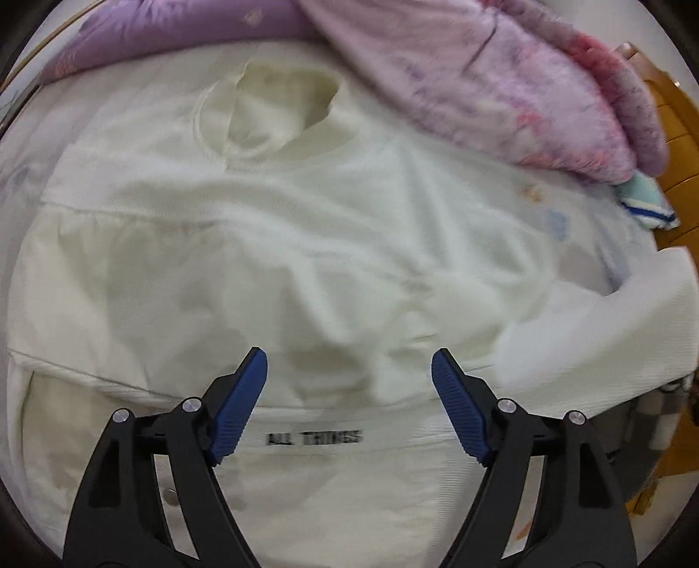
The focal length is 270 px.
Range to the white shirt at pixel (306, 245) in mm? If something is missing from the image, reply "can't see it".
Answer: 203
Point (131, 275) — depth in mm?
Answer: 163
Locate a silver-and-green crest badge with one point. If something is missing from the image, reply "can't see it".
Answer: can't see it
